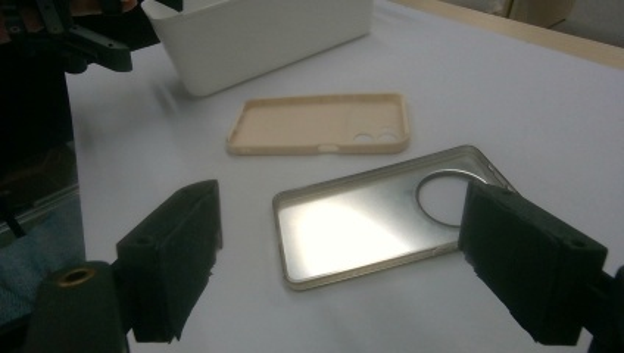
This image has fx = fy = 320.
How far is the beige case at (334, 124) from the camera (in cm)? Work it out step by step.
Actual size ≈ 17.0 cm
Endpoints: (234, 126), (406, 123)
Size in the image = √((406 - 234)² + (126 - 123)²) = 172 px
Depth = focal length × actual size / size in the image = 320 × 17.0 / 172 = 31.6 cm
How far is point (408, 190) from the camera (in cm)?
24.5
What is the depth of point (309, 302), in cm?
19.5
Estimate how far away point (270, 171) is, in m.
0.279
